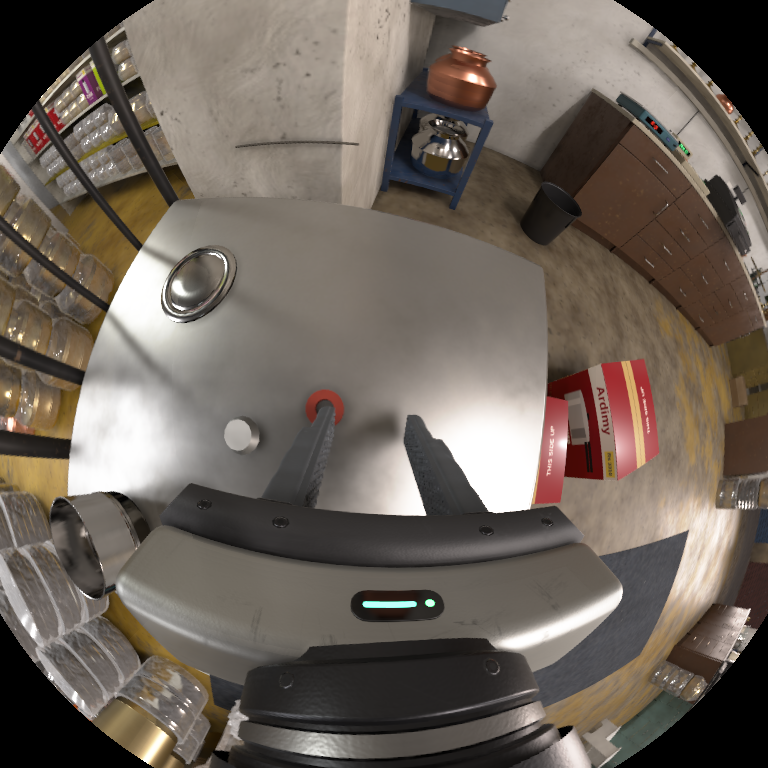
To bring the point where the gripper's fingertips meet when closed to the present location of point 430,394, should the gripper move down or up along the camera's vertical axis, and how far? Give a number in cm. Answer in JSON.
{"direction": "up", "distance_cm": 2.2}

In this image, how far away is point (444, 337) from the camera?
0.830 feet

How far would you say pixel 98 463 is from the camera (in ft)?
0.584

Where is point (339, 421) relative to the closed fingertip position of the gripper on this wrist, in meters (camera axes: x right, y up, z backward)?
(-0.027, 0.000, -0.018)

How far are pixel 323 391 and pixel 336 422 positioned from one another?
0.093ft

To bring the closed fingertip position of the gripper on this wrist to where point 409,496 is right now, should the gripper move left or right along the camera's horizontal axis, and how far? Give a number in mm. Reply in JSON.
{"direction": "right", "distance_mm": 33}

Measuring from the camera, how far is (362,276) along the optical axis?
25.8 cm

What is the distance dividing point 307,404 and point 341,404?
0.029 metres

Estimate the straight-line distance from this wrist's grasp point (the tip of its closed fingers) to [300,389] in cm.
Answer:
7.1

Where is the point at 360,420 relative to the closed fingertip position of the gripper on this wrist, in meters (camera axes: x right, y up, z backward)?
(-0.009, 0.001, -0.022)

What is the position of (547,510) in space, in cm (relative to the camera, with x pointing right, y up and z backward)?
(5.8, -4.5, -7.6)

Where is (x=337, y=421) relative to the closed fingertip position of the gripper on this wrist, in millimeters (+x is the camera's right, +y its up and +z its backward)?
(-28, 1, -13)

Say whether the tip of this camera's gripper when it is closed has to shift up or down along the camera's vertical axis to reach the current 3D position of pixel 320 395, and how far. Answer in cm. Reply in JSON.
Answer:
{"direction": "up", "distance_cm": 2.2}

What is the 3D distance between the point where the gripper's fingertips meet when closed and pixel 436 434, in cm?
6.4

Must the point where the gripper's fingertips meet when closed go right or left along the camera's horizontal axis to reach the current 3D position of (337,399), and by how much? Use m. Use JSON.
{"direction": "left", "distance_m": 0.028}

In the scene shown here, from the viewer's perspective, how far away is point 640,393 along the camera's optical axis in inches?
24.69

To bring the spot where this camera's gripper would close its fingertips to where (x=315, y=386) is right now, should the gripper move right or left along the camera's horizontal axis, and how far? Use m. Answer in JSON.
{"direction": "left", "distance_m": 0.049}

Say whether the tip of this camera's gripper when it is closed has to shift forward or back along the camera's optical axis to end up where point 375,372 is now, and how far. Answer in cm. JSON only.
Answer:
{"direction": "forward", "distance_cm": 3.2}

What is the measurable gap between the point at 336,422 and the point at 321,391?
29 mm

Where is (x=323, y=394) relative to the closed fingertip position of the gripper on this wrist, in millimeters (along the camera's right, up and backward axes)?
(-40, 23, -16)
